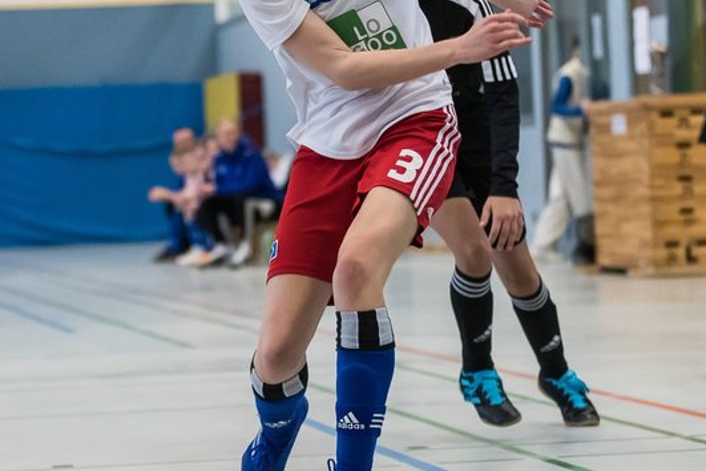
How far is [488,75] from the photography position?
565 cm

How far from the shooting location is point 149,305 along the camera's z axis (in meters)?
12.0

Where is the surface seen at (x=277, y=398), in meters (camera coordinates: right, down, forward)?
(-0.18, 0.39, 4.41)

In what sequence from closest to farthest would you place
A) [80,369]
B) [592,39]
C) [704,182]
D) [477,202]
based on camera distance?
[477,202] → [80,369] → [704,182] → [592,39]

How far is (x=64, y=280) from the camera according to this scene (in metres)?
15.9

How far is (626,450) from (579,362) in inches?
94.7

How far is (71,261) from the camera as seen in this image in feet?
65.3

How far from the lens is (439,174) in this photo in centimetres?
427

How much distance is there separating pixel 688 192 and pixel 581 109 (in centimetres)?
261

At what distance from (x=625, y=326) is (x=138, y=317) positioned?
126 inches

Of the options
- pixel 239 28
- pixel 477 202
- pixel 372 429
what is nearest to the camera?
pixel 372 429

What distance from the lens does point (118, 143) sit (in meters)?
25.7

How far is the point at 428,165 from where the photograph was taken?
4246 millimetres

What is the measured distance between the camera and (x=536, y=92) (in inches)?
670

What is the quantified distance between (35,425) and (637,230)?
7684 millimetres

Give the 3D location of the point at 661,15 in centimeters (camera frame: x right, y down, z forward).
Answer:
(232, -166, 1429)

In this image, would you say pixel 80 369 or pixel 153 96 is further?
pixel 153 96

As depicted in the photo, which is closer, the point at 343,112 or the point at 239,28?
the point at 343,112

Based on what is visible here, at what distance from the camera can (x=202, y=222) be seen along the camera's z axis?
55.0ft

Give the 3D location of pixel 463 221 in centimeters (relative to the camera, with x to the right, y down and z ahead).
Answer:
(32, -4, 543)

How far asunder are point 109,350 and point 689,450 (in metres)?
4.27

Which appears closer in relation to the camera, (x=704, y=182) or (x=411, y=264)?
(x=704, y=182)

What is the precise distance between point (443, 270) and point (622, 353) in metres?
7.35
